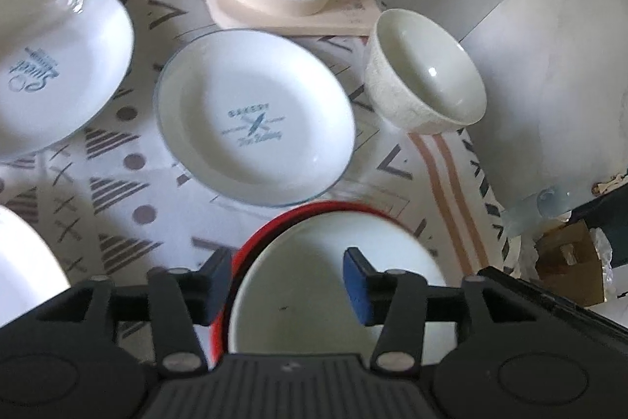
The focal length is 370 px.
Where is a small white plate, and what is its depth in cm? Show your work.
Location: (254, 114)
Opposite edges: (156, 91), (353, 144)
Size in pixels = sqrt((353 - 156)^2 + (144 - 91)^2) = 204 px
Physical size: about 17.4 cm
Distance from the camera = focal length * physical size / size in pixels = 370 * 17.4 / 204 = 31.6 cm
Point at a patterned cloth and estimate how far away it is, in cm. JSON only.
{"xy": [113, 204], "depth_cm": 25.5}
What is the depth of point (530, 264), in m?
0.97
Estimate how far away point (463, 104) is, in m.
0.38
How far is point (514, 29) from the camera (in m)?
0.80
